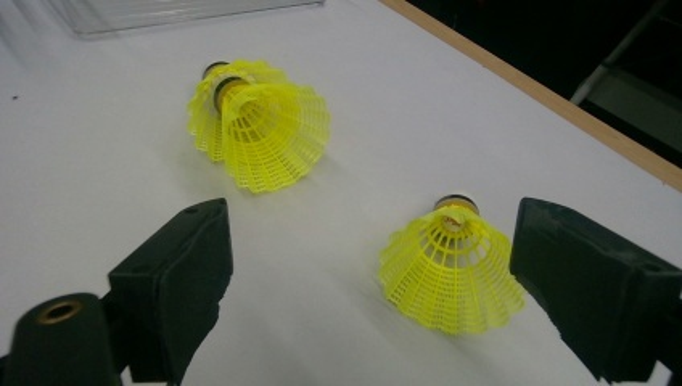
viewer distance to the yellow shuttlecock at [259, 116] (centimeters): 22.2
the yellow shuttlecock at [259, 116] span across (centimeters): 7.6
